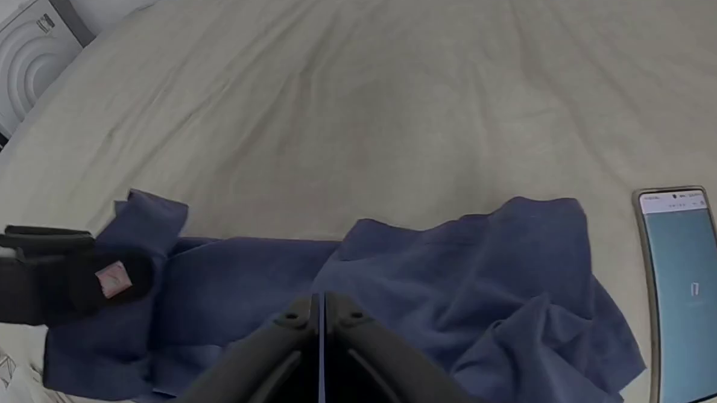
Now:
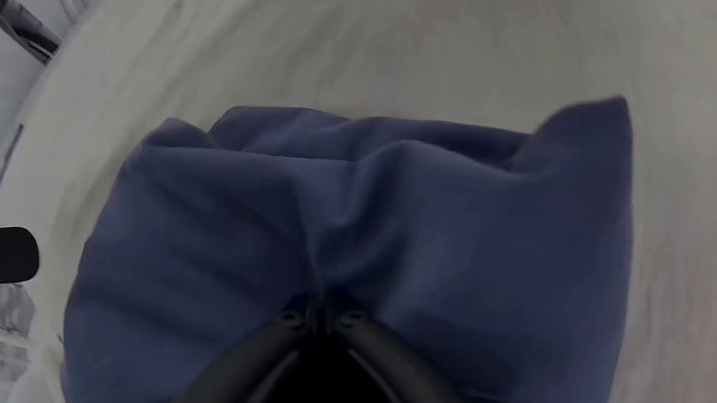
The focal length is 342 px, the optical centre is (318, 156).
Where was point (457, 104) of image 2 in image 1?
[240, 212]
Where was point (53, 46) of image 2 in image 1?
[2, 138]
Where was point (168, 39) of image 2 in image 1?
[108, 163]
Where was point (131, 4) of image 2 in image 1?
[76, 121]
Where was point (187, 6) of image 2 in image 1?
[120, 138]
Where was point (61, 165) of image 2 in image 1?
hidden
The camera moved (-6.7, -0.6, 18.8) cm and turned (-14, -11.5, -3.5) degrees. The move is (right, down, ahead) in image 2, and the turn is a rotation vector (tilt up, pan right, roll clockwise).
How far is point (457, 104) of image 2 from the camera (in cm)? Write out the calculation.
In image 1: (240, 212)
Lens distortion: too large to triangulate
Depth by eye ≈ 13.4 cm
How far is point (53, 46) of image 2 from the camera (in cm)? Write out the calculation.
In image 1: (2, 138)
Lens distortion: too large to triangulate
Depth by eye ≈ 92.5 cm
